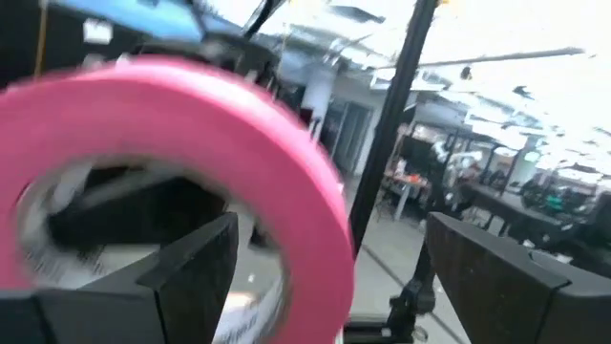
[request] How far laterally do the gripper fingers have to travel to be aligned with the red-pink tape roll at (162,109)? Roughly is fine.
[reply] About 4 cm to the left.
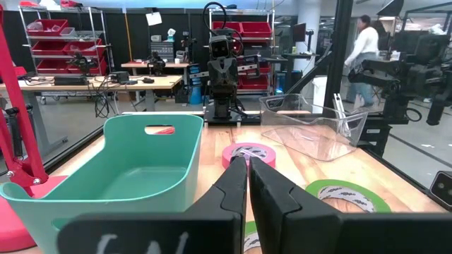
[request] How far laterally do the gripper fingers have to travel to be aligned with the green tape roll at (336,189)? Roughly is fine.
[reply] About 17 cm to the right.
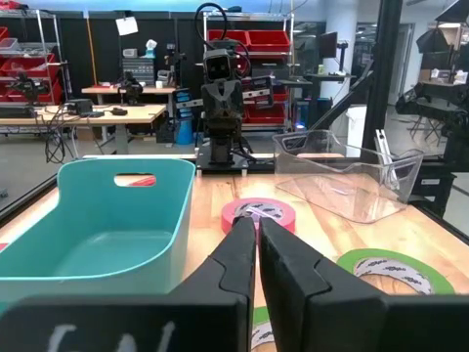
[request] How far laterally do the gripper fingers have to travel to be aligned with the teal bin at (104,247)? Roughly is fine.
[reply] About 19 cm to the left.
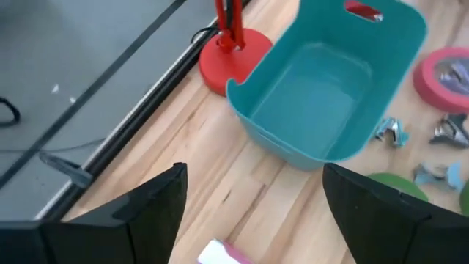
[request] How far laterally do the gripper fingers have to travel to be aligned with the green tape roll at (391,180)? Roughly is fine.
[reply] About 21 cm to the right.
